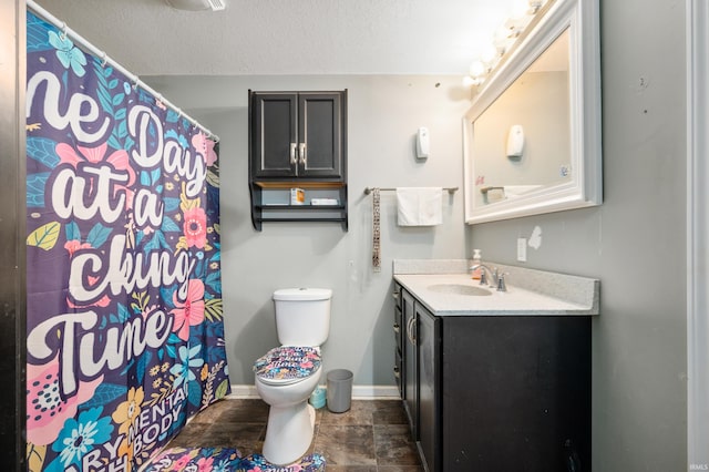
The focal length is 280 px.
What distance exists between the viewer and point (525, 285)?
130 cm

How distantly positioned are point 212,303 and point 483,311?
1672mm

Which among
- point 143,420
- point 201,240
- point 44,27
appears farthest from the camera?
point 201,240

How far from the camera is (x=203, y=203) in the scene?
1723mm

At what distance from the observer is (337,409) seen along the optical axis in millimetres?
1761

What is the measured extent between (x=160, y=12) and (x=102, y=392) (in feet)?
6.01

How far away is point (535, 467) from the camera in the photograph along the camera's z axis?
938 mm

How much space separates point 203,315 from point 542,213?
1.90 metres

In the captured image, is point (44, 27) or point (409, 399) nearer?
point (44, 27)

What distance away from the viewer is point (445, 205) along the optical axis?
6.53 feet

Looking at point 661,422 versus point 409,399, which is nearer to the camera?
point 661,422

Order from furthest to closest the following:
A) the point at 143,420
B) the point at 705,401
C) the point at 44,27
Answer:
the point at 143,420
the point at 44,27
the point at 705,401

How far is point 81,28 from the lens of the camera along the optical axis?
1.54 m

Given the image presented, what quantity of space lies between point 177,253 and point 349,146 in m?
1.27

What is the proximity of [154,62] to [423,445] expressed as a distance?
2.71m

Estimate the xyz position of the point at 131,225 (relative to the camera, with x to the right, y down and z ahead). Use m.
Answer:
(-0.97, -0.05, 1.21)

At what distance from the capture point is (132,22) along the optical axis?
1524 mm

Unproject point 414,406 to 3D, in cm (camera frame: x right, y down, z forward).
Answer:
(28, 79, 128)

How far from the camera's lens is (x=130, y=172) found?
3.94 feet

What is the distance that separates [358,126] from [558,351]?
1.70 m

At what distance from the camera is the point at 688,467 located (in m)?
0.69

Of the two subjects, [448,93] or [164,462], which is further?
[448,93]

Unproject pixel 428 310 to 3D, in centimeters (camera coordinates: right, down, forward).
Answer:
(29, 29, 107)
